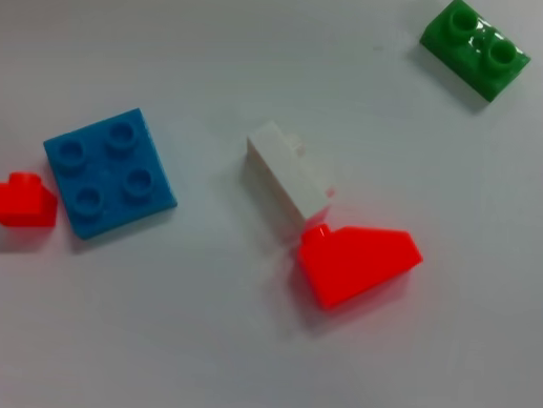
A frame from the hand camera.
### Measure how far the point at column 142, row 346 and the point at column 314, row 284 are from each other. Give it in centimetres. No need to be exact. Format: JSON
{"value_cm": 6}

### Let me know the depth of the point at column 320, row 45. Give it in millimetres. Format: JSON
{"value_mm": 214}

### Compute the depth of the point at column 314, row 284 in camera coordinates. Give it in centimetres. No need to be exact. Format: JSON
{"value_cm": 18}

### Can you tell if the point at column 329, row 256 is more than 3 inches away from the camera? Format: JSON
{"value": true}

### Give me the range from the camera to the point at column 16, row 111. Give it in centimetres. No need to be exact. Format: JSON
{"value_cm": 21}

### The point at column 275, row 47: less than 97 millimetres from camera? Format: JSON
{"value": false}

